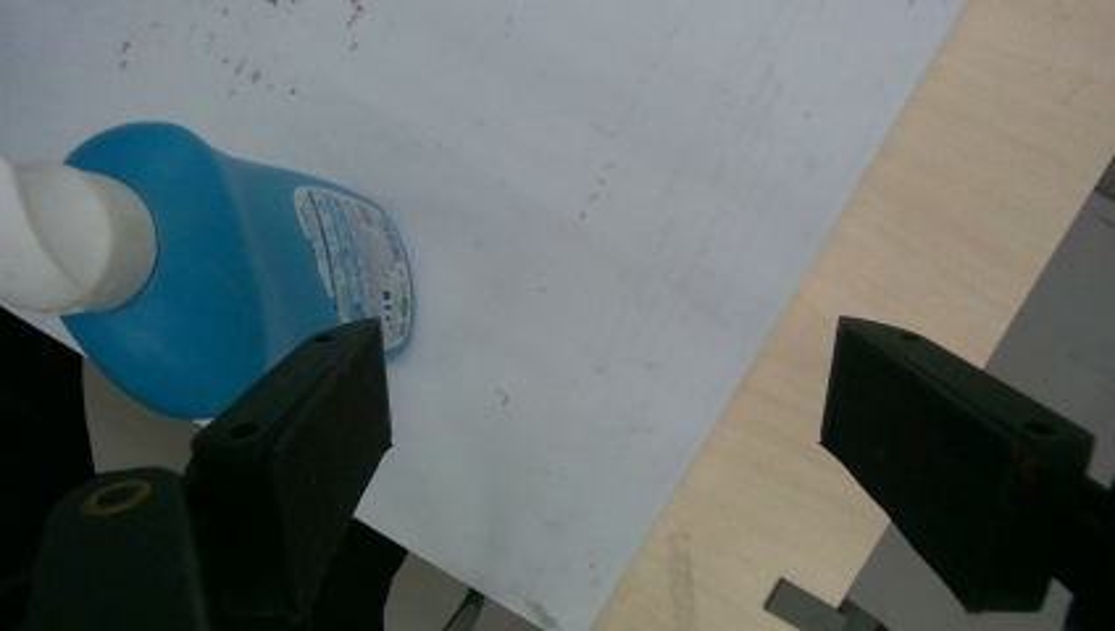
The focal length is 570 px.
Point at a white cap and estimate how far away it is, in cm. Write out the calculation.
Location: (80, 243)
Edges: (78, 172), (78, 311)
Span in pixels = 311 - 172 = 139 px
Physical span ~ 3.0 cm
Depth = focal length * physical span / span in pixels = 570 * 3.0 / 139 = 12.3 cm
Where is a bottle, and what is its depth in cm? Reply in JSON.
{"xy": [198, 256], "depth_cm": 14.4}
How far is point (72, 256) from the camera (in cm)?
12.0
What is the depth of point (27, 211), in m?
0.114
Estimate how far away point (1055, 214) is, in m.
0.312
